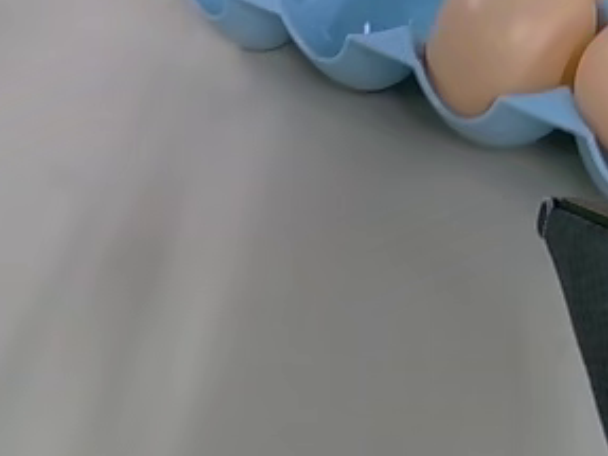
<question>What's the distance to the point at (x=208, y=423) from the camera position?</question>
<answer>approximately 18.9 cm</answer>
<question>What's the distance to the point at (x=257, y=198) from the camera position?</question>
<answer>approximately 24.0 cm</answer>
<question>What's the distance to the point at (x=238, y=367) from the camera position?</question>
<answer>approximately 19.9 cm</answer>
